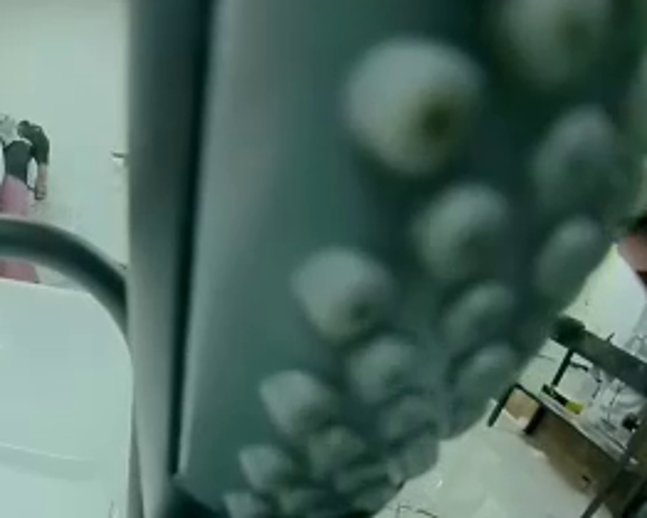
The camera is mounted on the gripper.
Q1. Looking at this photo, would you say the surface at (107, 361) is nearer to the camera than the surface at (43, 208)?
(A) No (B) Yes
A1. (B)

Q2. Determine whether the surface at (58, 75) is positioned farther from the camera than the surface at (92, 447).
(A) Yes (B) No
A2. (A)

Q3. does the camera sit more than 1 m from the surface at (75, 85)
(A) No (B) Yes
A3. (B)

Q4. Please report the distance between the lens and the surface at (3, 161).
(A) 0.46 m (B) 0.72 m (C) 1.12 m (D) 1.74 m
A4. (D)

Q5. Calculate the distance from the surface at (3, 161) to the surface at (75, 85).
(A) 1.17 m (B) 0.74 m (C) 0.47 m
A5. (A)

